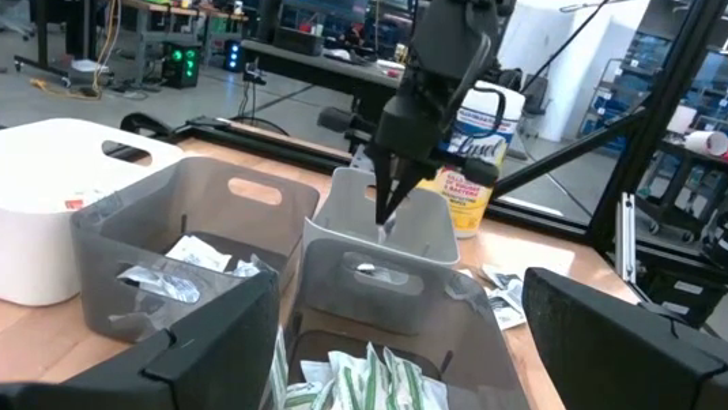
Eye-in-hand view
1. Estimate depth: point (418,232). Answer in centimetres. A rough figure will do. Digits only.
52
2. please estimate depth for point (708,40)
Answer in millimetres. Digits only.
662
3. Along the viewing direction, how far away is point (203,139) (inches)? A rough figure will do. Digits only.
31
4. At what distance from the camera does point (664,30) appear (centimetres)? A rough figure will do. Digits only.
395
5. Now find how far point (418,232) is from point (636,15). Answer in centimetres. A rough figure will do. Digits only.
453
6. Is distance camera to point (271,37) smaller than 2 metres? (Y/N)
Y
